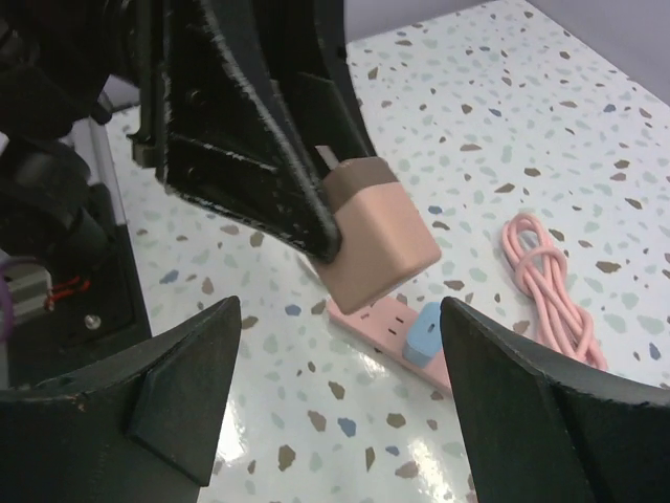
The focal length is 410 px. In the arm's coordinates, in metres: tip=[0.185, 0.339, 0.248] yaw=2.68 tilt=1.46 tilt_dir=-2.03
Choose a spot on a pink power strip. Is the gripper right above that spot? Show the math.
Pink power strip: pixel (369, 319)
Spot straight below the gripper: (339, 307)
Gap right in the picture ≈ 0.020 m
Gap up in the picture ≈ 0.090 m, ignoring height (the point only appears below the landing spot because of the viewpoint)
Picture right, in the arm's axes = (cos(yaw), sin(yaw)) = (cos(2.68), sin(2.68)) = (-0.895, 0.445)
Picture up, in the arm's axes = (-sin(yaw), cos(yaw)) = (-0.445, -0.895)
Move = gap right · picture right + gap up · picture up = 0.020 · (-0.895, 0.445) + 0.090 · (-0.445, -0.895) = (-0.058, -0.072) m
New position = tip + move = (0.185, 0.339) + (-0.058, -0.072) = (0.127, 0.267) m
Distance to move = √((-0.058)² + (-0.072)²) = 0.092 m
Lined up (within 0.02 m)? 0.092 ≥ 0.02, so no
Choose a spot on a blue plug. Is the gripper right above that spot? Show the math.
Blue plug: pixel (424, 333)
Spot straight below the gripper: (339, 307)
Gap right in the picture ≈ 0.061 m
Gap up in the picture ≈ 0.059 m, ignoring height (the point only appears below the landing spot because of the viewpoint)
Picture right, in the arm's axes = (cos(yaw), sin(yaw)) = (cos(2.68), sin(2.68)) = (-0.895, 0.445)
Picture up, in the arm's axes = (-sin(yaw), cos(yaw)) = (-0.445, -0.895)
Move = gap right · picture right + gap up · picture up = 0.061 · (-0.895, 0.445) + 0.059 · (-0.445, -0.895) = (-0.081, -0.026) m
New position = tip + move = (0.185, 0.339) + (-0.081, -0.026) = (0.104, 0.313) m
Distance to move = √((-0.081)² + (-0.026)²) = 0.085 m
Lined up (within 0.02 m)? 0.085 ≥ 0.02, so no
